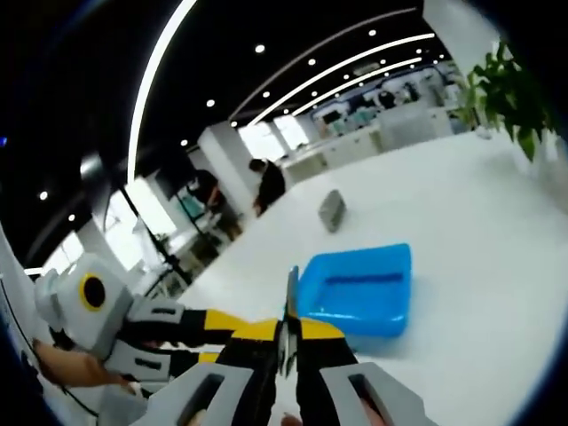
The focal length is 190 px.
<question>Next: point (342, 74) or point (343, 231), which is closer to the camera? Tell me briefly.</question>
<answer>Point (343, 231) is closer.</answer>
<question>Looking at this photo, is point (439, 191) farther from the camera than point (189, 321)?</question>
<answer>Yes.</answer>
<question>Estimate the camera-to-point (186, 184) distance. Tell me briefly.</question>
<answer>155.9 cm or so.</answer>
